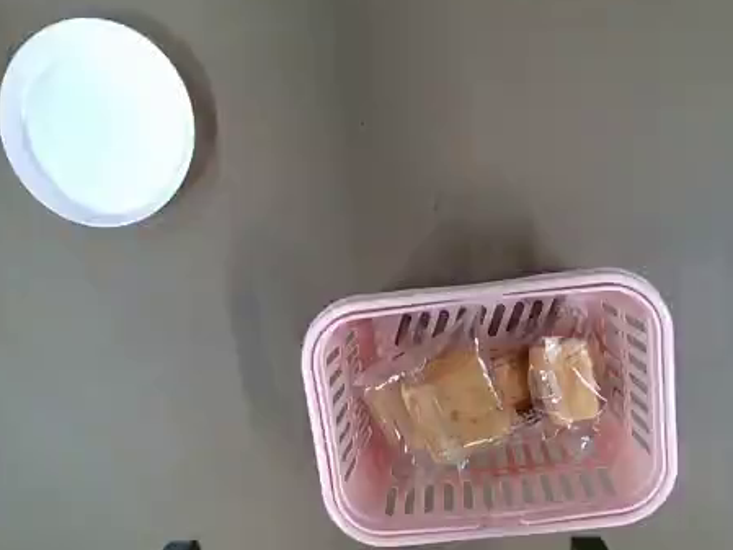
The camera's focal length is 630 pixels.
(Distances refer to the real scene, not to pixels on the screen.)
The vector from the spot at column 95, row 69 to the spot at column 204, row 549 has a length of 49.3 cm.
The z-distance from the camera to the spot at column 226, row 237 is 63.0 cm.
The estimated depth of the spot at column 95, row 69 from the camera is 62.1 cm.
The spot at column 204, row 549 lies at roughly 67.8 cm from the camera.
A straight line from the spot at column 226, row 237 to the spot at column 580, row 250 would be 33.9 cm long.
The estimated depth of the spot at column 405, row 116 from the camera is 59.0 cm.
The spot at column 17, row 170 sits 63.4 cm from the camera.
